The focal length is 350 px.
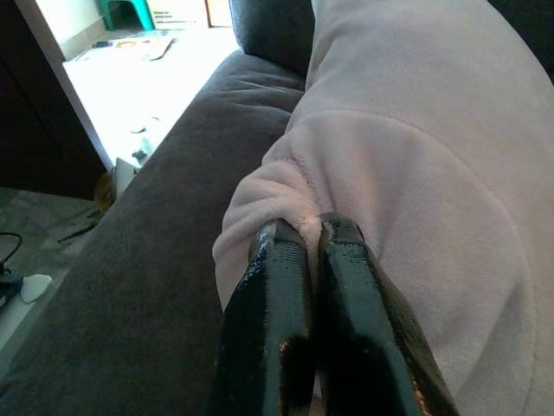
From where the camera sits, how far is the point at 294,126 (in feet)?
0.476

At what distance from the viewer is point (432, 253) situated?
0.096m

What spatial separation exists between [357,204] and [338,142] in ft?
0.087

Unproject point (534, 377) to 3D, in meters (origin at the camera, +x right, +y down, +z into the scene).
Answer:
(0.067, 0.045, 0.090)

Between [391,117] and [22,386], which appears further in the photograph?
[22,386]

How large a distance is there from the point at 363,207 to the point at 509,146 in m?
0.072

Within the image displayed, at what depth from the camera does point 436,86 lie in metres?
0.142

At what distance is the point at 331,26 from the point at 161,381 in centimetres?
25.2

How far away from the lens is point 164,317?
243mm

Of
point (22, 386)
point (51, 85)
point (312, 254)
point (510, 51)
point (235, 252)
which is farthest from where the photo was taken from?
point (51, 85)

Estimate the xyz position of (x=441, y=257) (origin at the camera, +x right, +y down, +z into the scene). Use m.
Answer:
(0.044, 0.015, 0.095)

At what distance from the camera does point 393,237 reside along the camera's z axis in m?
0.101

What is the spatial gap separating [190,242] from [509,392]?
23.9 cm

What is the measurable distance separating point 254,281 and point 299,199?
0.047 meters

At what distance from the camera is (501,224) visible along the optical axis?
0.331ft

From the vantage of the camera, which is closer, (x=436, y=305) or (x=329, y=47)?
(x=436, y=305)

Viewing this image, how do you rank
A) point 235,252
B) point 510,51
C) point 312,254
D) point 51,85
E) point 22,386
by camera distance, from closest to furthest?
point 312,254 < point 235,252 < point 510,51 < point 22,386 < point 51,85

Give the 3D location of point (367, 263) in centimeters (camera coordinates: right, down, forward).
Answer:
(1.7, 1.2, 6.9)

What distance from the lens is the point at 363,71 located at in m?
0.160

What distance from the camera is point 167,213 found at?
310 millimetres

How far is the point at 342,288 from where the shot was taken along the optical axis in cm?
6.3

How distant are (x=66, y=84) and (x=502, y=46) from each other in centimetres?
94.6

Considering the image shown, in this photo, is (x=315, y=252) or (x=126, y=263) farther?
(x=126, y=263)
